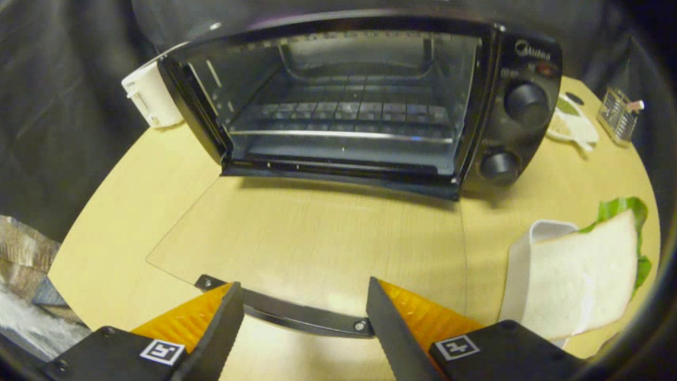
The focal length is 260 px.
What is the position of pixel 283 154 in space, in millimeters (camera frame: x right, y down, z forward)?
(-63, -49, 294)

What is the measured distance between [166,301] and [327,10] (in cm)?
36.6

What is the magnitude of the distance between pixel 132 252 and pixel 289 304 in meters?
0.27

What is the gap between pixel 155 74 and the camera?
1.171 feet

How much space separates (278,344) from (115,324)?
0.833ft

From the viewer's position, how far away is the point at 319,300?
21.5 cm

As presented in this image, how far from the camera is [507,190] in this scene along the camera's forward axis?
0.25 m

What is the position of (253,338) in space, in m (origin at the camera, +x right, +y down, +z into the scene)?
(-0.075, 0.162, 0.197)

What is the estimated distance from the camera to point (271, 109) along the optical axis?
33.4cm

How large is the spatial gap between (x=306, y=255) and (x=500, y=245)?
0.643ft

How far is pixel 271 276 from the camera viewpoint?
236 millimetres

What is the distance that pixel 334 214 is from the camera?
26.9cm

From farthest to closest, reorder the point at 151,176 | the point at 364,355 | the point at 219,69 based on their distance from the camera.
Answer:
1. the point at 151,176
2. the point at 219,69
3. the point at 364,355

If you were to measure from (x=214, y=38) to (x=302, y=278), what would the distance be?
0.26m

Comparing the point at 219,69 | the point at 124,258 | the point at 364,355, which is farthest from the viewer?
the point at 124,258

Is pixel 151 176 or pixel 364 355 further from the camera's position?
pixel 151 176

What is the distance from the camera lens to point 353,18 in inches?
5.15

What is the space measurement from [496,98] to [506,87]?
1.2cm

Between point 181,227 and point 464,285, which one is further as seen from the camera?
point 181,227

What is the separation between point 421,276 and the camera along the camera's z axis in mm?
216

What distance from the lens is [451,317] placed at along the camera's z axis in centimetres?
9.7

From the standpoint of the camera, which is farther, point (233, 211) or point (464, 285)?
point (233, 211)

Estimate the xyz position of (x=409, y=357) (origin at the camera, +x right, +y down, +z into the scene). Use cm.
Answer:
(2.9, 7.2, 7.5)
